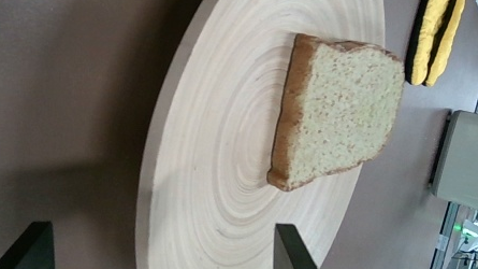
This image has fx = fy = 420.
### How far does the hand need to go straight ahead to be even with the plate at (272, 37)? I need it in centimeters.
About 11.9 cm

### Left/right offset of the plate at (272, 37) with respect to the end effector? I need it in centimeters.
Right: 6.5 cm

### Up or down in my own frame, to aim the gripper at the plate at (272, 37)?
Up

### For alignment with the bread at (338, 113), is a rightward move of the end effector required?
Yes

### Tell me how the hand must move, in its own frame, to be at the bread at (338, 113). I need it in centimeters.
Right: 12.9 cm, up: 3.2 cm, forward: 17.1 cm

